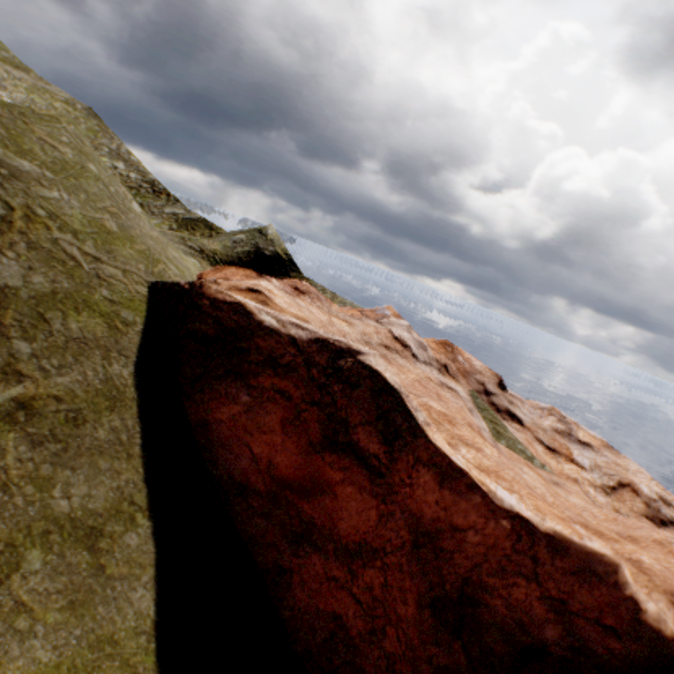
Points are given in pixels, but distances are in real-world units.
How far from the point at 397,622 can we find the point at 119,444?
1050 cm

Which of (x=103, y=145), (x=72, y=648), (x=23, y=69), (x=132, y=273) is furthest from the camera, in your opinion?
(x=23, y=69)

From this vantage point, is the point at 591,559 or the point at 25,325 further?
the point at 591,559

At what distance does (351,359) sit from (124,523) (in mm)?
9143

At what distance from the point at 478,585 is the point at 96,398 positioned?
46.9ft

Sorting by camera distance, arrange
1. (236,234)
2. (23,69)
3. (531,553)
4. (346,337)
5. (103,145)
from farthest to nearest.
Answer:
1. (23,69)
2. (103,145)
3. (236,234)
4. (346,337)
5. (531,553)

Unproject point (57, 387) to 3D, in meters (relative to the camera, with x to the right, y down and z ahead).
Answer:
(-8.68, 1.62, 16.27)

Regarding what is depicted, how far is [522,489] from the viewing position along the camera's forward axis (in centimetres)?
1957

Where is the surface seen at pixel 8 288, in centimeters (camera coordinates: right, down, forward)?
(-1043, -149, 1684)

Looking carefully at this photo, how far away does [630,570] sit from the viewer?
2080 cm

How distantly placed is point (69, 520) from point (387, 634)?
10.1 meters

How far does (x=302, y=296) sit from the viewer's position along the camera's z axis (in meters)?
28.0

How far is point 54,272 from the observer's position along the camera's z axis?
18405 millimetres

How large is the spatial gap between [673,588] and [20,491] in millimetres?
24548

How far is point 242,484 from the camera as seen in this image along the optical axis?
18.6 metres

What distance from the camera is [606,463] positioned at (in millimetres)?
36400

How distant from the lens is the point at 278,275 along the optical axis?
41125 millimetres

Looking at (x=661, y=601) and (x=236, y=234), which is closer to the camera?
(x=661, y=601)

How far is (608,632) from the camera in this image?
726 inches

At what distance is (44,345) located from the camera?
54.8 feet

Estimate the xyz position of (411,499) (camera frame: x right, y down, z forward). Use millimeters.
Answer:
(2532, 5523, 17213)

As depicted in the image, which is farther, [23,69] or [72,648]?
[23,69]

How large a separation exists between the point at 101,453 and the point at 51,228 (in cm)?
883
